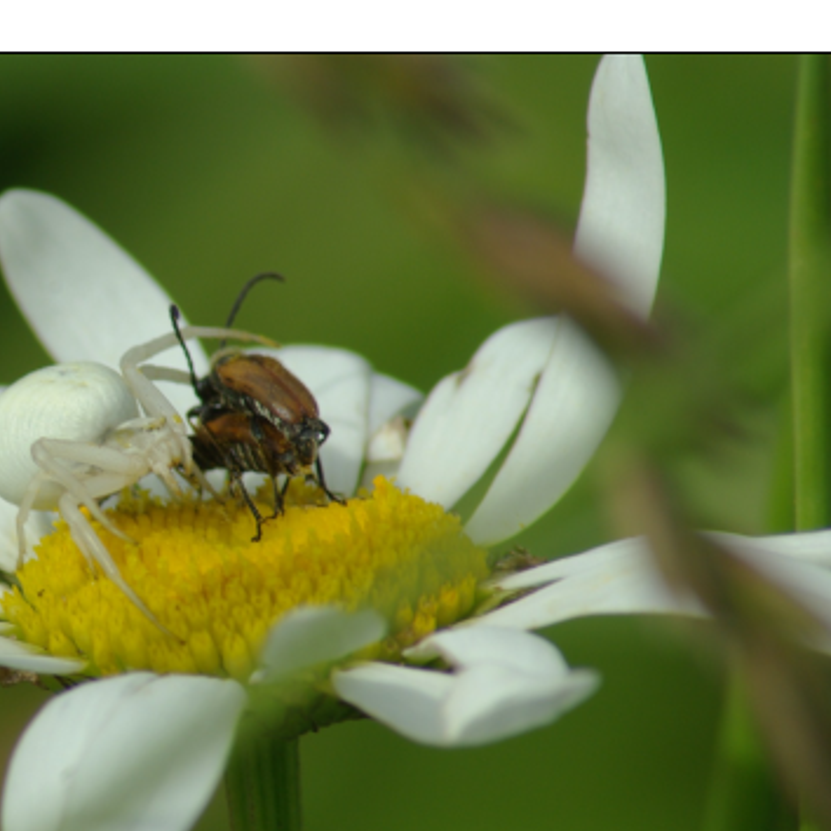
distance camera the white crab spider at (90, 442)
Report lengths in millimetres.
Approx. 72 mm
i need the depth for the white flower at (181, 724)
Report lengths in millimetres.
Approx. 57 mm
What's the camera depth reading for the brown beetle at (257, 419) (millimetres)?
Approx. 70 mm
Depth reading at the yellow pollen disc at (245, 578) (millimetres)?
Approx. 64 mm
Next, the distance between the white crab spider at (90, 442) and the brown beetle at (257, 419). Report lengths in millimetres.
Approx. 6 mm
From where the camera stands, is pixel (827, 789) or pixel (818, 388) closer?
Pixel (827, 789)
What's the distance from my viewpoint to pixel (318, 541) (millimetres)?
Approx. 66 mm
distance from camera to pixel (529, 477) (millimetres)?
Approx. 69 mm
